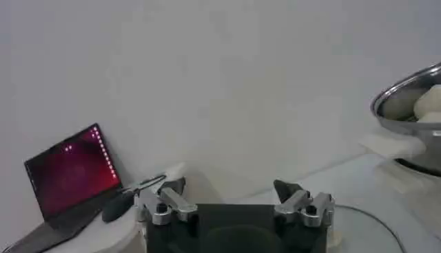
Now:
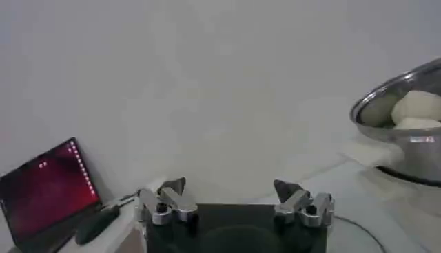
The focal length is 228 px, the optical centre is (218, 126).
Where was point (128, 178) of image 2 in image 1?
[147, 163]
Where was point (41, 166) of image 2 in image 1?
[67, 149]
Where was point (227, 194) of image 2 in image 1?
[242, 182]
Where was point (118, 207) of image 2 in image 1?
[139, 190]
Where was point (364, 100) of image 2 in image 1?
[386, 93]
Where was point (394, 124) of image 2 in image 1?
[416, 119]
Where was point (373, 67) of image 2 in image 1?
[397, 60]
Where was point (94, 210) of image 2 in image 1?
[115, 192]
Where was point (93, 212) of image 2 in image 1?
[115, 193]
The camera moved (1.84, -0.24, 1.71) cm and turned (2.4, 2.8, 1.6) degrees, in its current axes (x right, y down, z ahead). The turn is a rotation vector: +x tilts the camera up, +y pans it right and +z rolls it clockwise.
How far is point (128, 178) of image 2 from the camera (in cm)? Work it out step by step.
Same point in image 1: (147, 163)
Lens distortion: small
Without the rotation = (147, 163) rotated by (-2.4, -2.8, -1.6) degrees = (135, 176)
Disparity in x = 135 - 128 = 7 px, too small to triangulate
Depth: about 77.0 cm
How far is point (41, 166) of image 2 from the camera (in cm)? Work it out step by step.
Same point in image 1: (67, 149)
Lens distortion: small
Without the rotation = (67, 149) rotated by (-2.4, -2.8, -1.6) degrees = (50, 164)
Disparity in x = 50 - 41 = 9 px, too small to triangulate
Depth: about 78.2 cm
